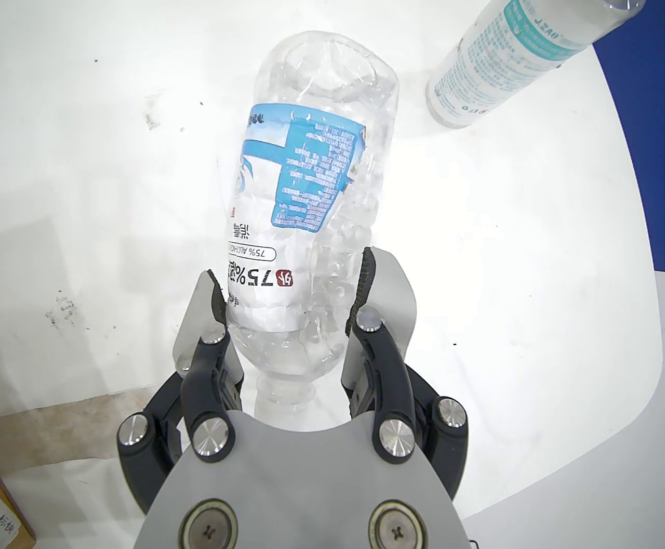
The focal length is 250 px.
1. Determine whether pixel 519,207 or the teal label located at 499,67 is closer to the camera.
teal label located at 499,67
2. For this image, determine the depth of pixel 126,231. (Unit: inches) Leave out the unit.
6.1
3. In this picture, how far from the camera is pixel 408,138 (inches)? Leave out the unit.
6.1
4. i need the depth for pixel 197,78
(Unit: inches) Leave out the unit.
5.8
5. How far does the camera sit from pixel 135,258 (inches)? Leave out the unit.
6.2
6. I want to know how far pixel 104,151 is from the camera. (Unit: inches) Leave out the unit.
5.9
7. How far do you reckon pixel 126,231 is from the teal label located at 499,67 (inches)? Leave out the unit.
8.6
8. What's the camera depth reading for pixel 103,458 (inches)? Leave out the unit.
6.8
